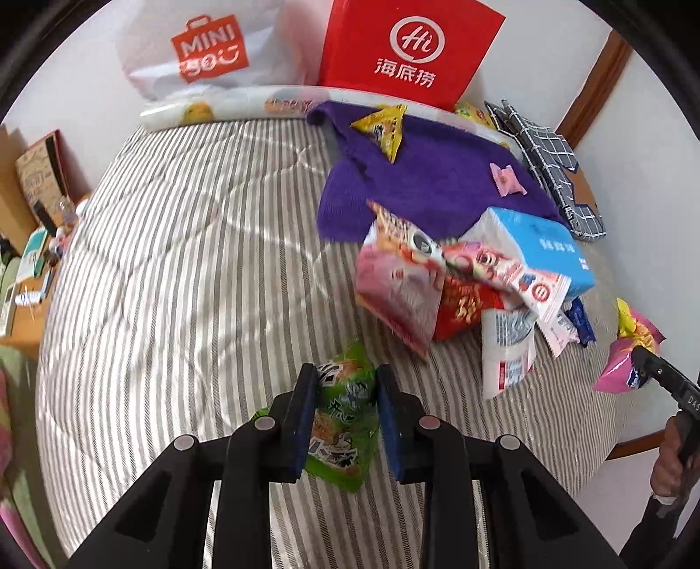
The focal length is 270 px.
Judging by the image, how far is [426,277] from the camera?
0.157 meters

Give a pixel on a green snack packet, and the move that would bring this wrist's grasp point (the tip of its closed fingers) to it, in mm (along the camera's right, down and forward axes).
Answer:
[345, 420], offset (0, 16, -21)

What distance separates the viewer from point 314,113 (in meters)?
0.266

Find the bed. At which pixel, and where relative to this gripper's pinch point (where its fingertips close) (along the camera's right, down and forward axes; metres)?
(175,262), offset (-0.127, -0.066, 0.040)

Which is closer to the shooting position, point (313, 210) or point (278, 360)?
point (278, 360)

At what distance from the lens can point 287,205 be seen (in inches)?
8.67

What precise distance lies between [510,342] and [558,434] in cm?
12.8

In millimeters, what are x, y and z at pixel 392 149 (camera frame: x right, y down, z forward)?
(53, -177, 267)

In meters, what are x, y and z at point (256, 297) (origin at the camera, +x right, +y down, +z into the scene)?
(-0.060, -0.004, 0.174)

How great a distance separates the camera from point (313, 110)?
0.259 metres

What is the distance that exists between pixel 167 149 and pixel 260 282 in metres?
0.230

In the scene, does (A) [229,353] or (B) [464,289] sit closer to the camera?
(A) [229,353]

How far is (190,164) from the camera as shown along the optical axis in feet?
0.729

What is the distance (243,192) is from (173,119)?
7.30 inches

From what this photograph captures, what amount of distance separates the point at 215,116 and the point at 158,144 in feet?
0.268

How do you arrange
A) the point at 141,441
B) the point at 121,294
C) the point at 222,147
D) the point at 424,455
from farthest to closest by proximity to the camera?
the point at 222,147
the point at 121,294
the point at 141,441
the point at 424,455

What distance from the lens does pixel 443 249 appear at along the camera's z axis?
21.9cm

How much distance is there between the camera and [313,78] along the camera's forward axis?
31.7cm

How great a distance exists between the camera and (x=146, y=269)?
16.3cm
